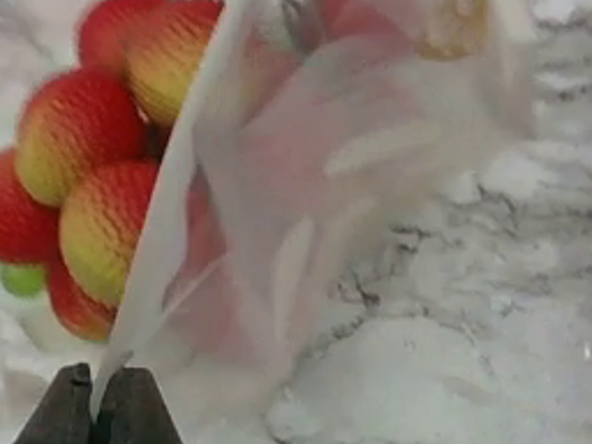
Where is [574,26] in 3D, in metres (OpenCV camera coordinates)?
(0.099, -0.070, 0.349)

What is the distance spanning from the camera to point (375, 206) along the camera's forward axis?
35.2 cm

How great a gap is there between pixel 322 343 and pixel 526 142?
0.338 ft

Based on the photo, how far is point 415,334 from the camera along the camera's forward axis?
0.338 m

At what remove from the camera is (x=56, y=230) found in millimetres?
242

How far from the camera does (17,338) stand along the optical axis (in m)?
0.374

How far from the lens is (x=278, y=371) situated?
34.5cm

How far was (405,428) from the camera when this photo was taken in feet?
1.087

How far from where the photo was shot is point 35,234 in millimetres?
240

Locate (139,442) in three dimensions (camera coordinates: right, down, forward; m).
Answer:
(-0.018, 0.026, 0.105)

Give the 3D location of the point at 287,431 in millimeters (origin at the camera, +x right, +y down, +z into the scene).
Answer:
(-3, 79, 340)

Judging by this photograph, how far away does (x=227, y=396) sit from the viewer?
34.6 cm

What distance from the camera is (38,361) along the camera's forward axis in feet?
1.212
